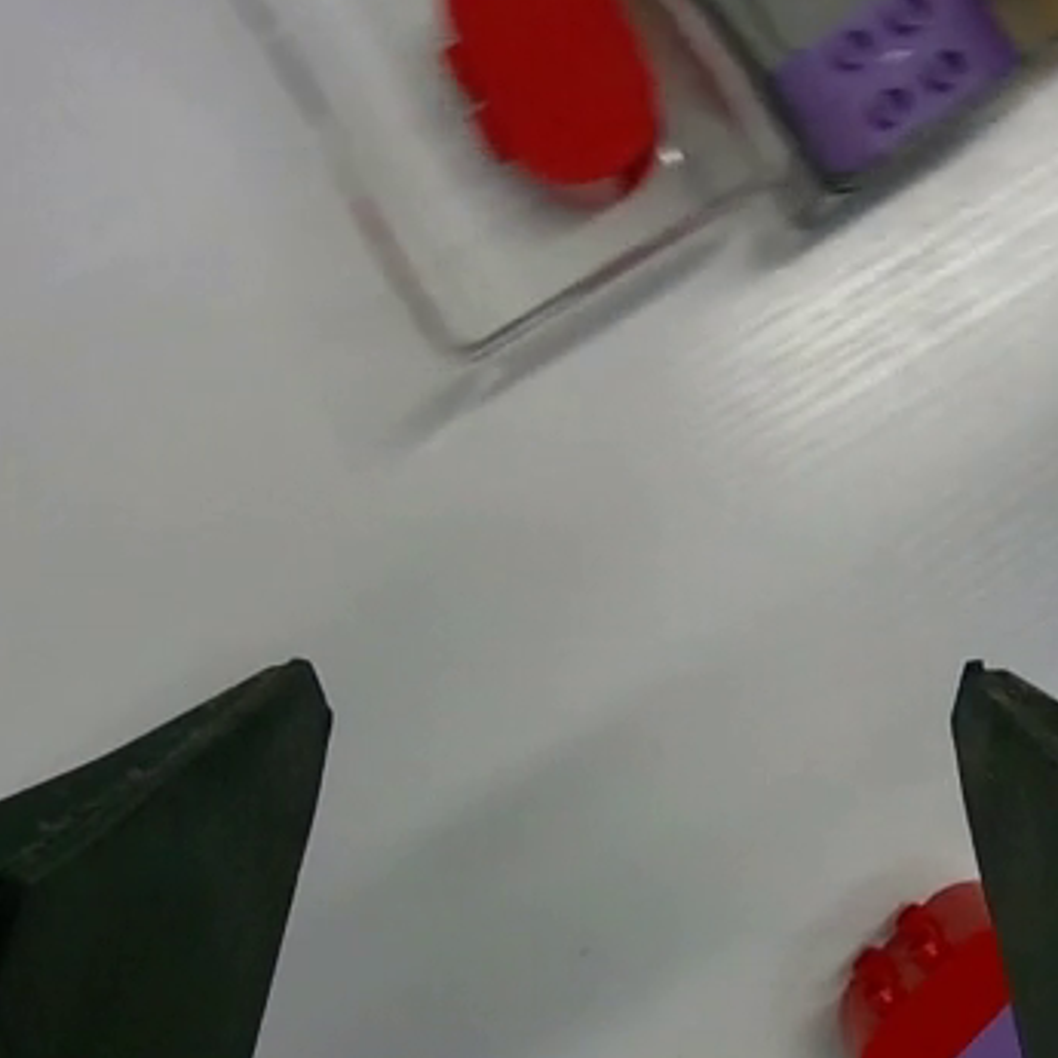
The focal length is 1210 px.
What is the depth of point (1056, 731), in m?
0.115
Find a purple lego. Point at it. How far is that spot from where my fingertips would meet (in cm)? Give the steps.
Where the fingertips would meet: pixel (634, 691), depth ≈ 14.9 cm
Purple lego: pixel (900, 50), depth ≈ 28.3 cm
Forward = object depth − fingertip depth = 28.3 − 14.9 = 13.4 cm
Right of the fingertips ≈ 5.6 cm
Down from the fingertips ≈ -13.4 cm
Total distance = √(forward² + right² + down²) = √(13.4² + 5.6² + (-13.4)²) = 19.8 cm
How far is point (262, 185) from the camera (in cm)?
30.4
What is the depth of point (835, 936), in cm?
31.9
